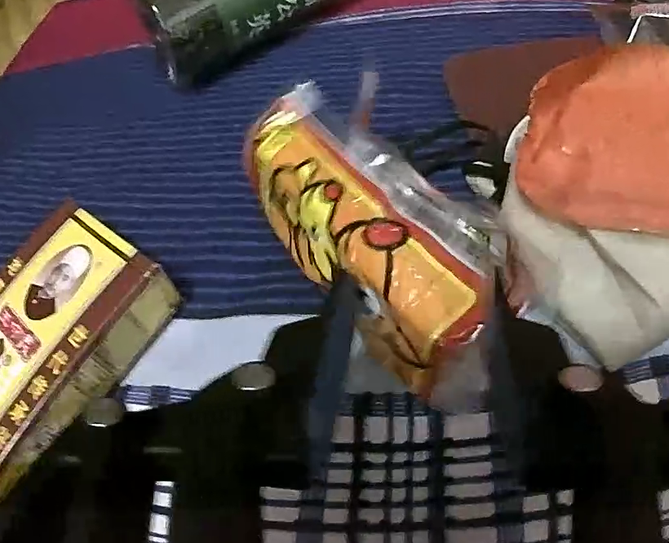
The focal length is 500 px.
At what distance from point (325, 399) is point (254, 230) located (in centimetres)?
10.5

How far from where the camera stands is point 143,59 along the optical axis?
0.260 metres

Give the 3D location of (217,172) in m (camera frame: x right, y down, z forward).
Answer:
(-0.048, -0.039, 0.200)

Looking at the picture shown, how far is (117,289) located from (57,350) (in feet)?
0.093

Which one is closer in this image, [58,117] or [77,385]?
[77,385]

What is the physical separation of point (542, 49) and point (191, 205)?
0.561ft

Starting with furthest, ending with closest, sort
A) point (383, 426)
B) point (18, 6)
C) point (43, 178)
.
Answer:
1. point (18, 6)
2. point (43, 178)
3. point (383, 426)

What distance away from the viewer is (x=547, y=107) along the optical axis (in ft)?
0.467

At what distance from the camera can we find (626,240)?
0.124 metres

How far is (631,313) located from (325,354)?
8.8cm

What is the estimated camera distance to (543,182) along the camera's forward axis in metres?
0.134

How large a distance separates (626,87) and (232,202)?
146 millimetres

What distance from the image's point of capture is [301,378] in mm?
86

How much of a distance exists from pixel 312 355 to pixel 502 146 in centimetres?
11.9

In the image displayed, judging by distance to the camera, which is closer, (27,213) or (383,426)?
(383,426)

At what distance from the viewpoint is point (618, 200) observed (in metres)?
0.124

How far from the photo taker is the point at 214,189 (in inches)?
7.69

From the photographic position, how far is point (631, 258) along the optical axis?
0.404 ft

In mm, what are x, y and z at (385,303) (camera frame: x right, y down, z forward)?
(12, 7, 116)

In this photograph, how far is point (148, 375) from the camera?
154mm

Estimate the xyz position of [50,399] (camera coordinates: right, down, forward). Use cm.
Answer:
(-8.5, 4.2, 13.1)

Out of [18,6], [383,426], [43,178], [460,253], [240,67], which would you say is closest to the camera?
[460,253]

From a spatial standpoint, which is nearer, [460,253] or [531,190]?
[460,253]
